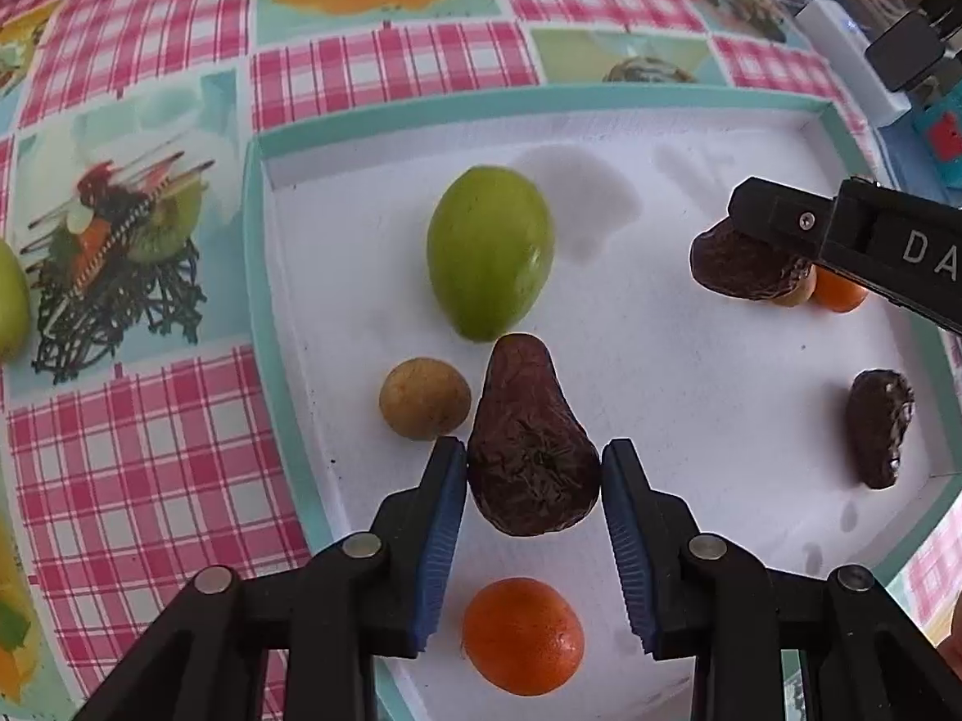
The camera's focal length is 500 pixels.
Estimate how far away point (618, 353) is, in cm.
17.2
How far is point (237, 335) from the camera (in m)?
0.141
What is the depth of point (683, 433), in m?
0.171
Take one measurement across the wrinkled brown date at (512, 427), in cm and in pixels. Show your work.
True span ≈ 4.5 cm
Edges: (485, 371), (562, 530)
Apparent span = √((562 - 485)² + (530 - 371)²) = 177 px
